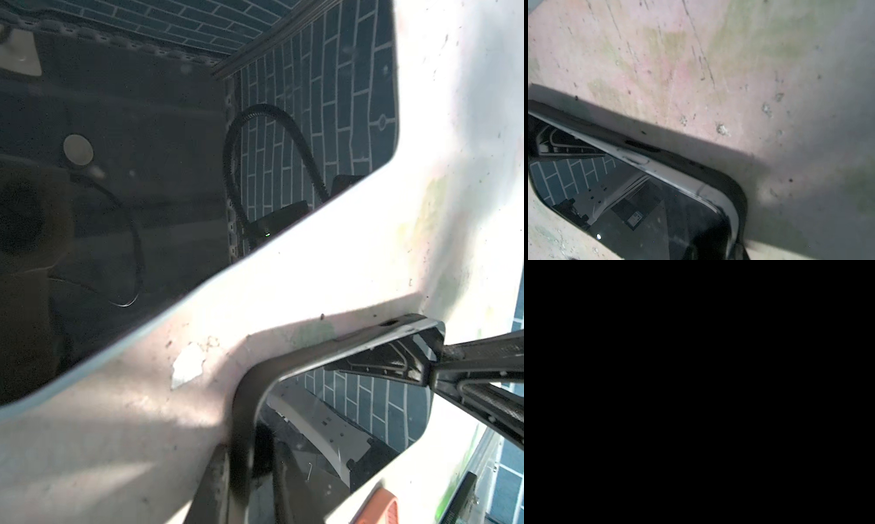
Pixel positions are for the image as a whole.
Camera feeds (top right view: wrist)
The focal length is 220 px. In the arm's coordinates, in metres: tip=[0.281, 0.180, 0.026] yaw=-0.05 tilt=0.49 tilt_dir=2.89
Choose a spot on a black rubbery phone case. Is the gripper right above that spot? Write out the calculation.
Black rubbery phone case: pixel (536, 125)
Going straight down, the gripper lands at: (724, 229)
Gap right in the picture ≈ -0.108 m
Gap up in the picture ≈ 0.037 m
Picture right, in the arm's axes = (cos(yaw), sin(yaw)) = (cos(-0.05), sin(-0.05)) = (0.999, -0.050)
Picture up, in the arm's axes = (-sin(yaw), cos(yaw)) = (0.050, 0.999)
Move = gap right × picture right + gap up × picture up = -0.108 × (0.999, -0.050) + 0.037 × (0.050, 0.999) = (-0.106, 0.042) m
Target = tip + move = (0.281, 0.180) + (-0.106, 0.042) = (0.175, 0.222) m
Distance to move = √((-0.106)² + 0.042²) = 0.114 m
Lined up (within 0.02 m)? 0.114 ≥ 0.02, so no
